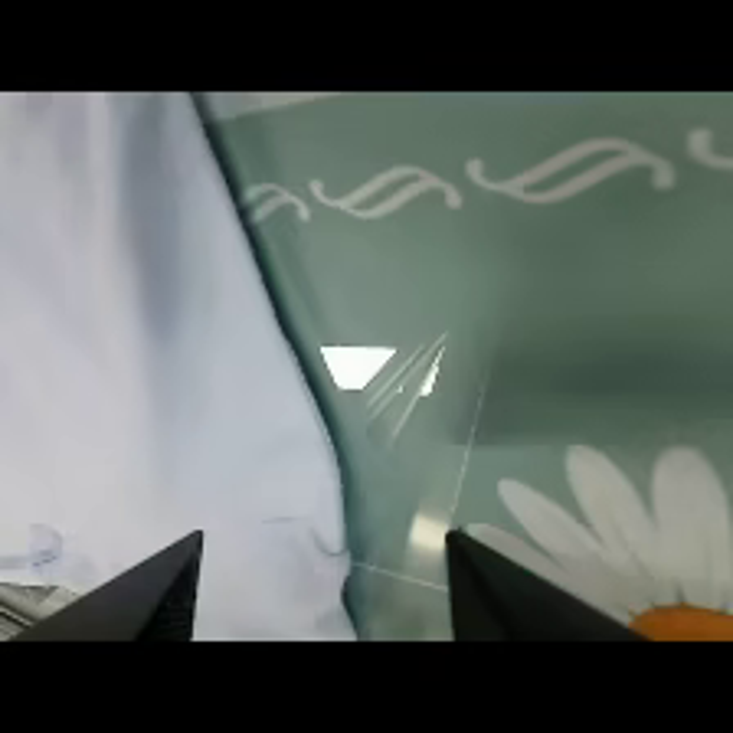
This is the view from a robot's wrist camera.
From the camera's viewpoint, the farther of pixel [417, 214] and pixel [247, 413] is pixel [247, 413].
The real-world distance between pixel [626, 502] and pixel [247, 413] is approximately 4.5 inches.
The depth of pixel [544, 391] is 6.5 inches.
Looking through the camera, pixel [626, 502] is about 6.8 inches away.
